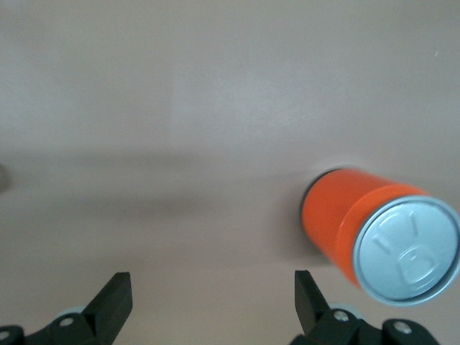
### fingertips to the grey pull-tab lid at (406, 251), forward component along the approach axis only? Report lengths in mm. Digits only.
214

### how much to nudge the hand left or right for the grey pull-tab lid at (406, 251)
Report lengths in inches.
right by 10.2

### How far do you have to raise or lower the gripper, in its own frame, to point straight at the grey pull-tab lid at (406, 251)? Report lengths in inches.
down by 3.0

